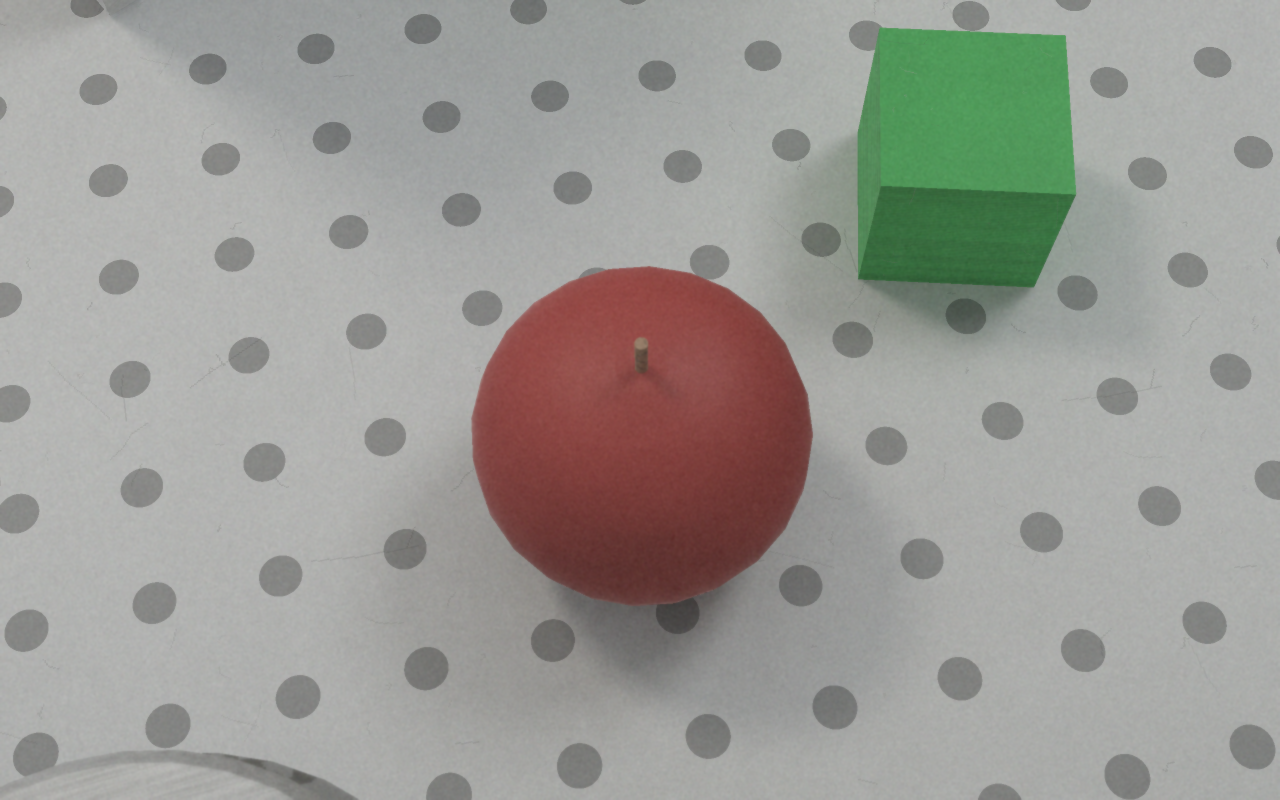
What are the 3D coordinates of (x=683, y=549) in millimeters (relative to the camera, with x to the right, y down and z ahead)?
(8, 28, 311)

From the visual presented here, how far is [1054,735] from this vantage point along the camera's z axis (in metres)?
0.343

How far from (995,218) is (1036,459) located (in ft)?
0.182

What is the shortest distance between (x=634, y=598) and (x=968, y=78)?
138 mm

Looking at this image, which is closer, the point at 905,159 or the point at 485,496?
the point at 485,496

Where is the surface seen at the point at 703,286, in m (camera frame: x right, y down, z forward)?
(0.013, -0.023, 0.325)

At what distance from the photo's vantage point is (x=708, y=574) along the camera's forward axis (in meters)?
0.319

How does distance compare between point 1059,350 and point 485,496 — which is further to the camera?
point 1059,350

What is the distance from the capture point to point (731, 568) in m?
0.322

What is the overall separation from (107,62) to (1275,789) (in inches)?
12.75

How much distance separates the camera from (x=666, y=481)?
11.96 inches

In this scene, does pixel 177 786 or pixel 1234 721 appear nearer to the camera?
pixel 177 786

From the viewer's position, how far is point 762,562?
0.359 metres

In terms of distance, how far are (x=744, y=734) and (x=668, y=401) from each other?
0.081m

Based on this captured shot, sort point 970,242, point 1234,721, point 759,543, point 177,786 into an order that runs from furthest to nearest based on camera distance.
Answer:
point 970,242 → point 1234,721 → point 759,543 → point 177,786

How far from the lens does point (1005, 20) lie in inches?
16.53

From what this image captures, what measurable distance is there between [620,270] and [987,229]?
3.54 inches

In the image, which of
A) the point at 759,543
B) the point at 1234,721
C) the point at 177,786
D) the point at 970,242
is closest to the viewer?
the point at 177,786

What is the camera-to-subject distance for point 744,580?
35.7 centimetres

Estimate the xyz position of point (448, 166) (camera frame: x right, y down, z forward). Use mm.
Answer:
(-47, -57, 402)

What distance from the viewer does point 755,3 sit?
42.2cm

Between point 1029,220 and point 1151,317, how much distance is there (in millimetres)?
47

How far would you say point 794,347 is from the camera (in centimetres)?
38.1
